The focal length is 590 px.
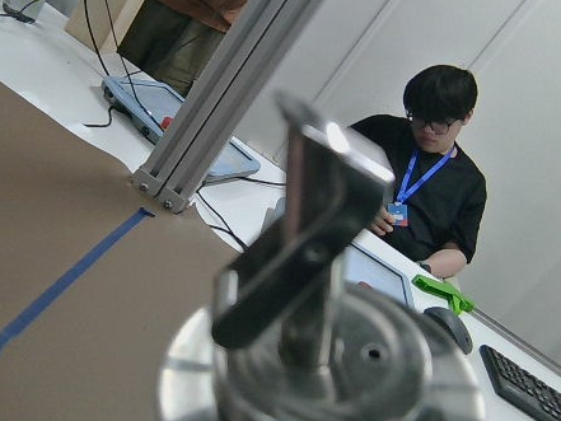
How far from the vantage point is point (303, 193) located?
5.90 inches

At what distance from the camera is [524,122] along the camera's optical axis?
2.431 meters

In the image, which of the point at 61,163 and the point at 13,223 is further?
the point at 61,163

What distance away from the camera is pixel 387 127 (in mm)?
1924

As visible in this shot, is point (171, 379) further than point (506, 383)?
No

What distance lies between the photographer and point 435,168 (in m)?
1.895

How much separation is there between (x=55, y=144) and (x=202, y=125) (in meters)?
0.164

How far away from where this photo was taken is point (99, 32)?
4.046ft

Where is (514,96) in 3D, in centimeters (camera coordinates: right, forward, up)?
(93.4, 240.4, 46.0)

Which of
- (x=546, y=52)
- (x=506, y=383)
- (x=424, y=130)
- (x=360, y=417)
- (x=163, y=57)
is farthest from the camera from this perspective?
(x=546, y=52)

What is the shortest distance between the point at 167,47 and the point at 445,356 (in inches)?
60.90

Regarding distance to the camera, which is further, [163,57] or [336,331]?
[163,57]

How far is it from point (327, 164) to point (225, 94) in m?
0.463

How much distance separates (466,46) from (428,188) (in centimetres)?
82.3

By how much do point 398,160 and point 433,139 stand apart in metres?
0.123

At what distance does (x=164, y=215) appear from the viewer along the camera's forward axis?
24.91 inches

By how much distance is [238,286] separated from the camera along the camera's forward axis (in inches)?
6.47

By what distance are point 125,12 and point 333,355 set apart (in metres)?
1.219

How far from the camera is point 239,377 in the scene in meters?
0.170

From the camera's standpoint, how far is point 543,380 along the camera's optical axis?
121.9 cm

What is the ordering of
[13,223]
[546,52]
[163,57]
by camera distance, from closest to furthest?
1. [13,223]
2. [163,57]
3. [546,52]

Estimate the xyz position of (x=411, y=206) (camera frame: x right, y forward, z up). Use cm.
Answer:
(40.3, 184.8, 1.3)

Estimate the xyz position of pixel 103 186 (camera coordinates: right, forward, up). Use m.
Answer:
(-0.186, 0.610, 0.025)
